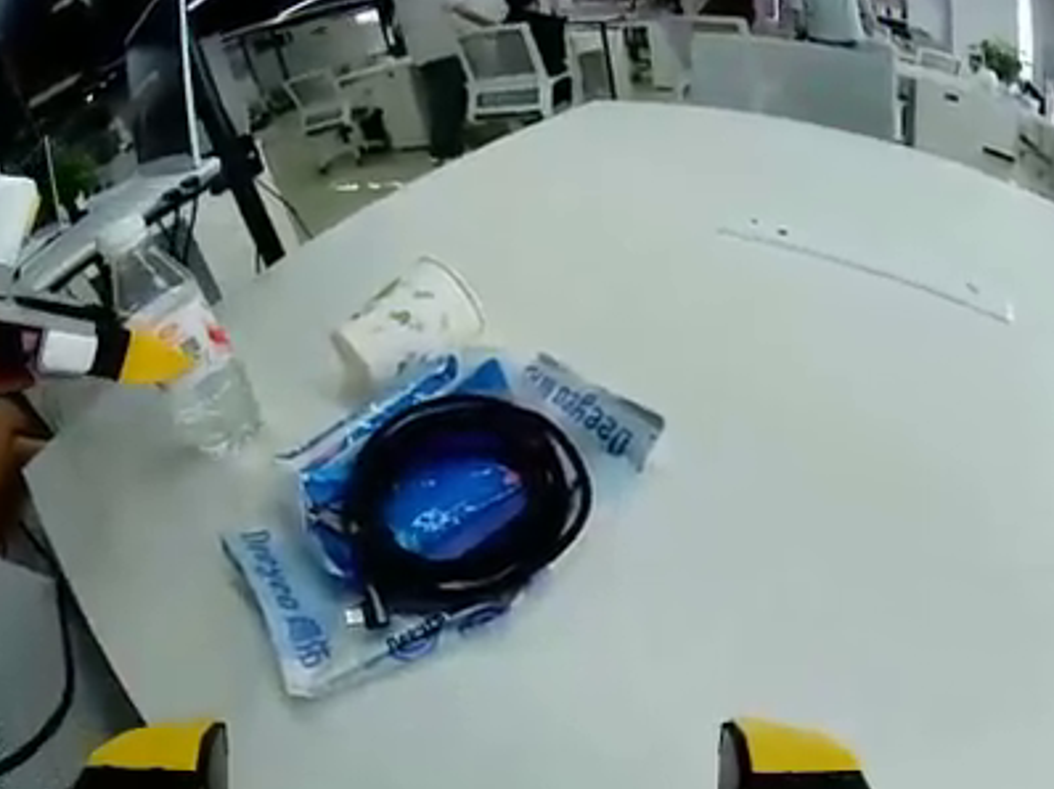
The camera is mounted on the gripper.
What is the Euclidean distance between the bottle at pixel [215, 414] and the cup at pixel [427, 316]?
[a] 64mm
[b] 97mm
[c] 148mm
c
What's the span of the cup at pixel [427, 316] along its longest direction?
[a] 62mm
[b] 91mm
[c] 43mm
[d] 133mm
b
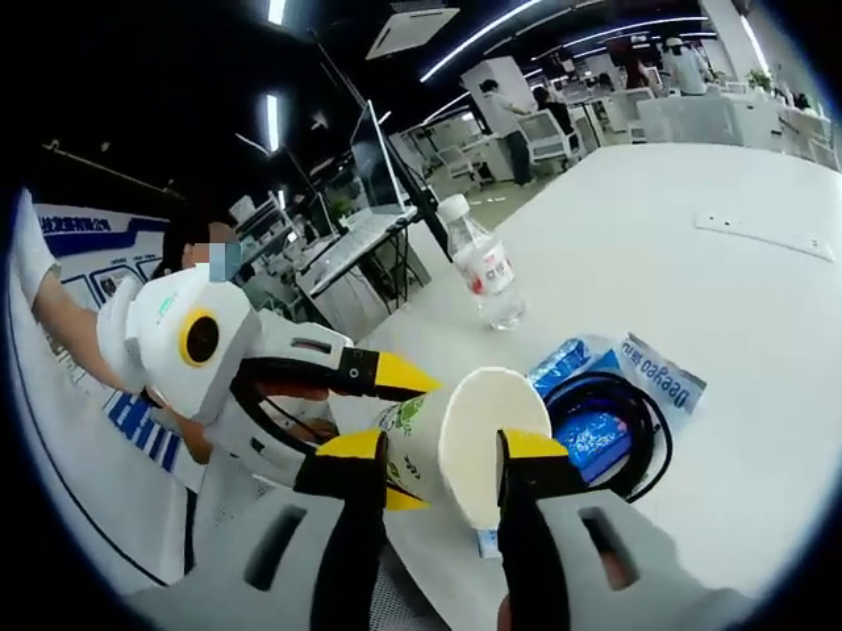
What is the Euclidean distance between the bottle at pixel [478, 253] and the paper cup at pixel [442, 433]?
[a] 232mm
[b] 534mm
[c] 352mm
a
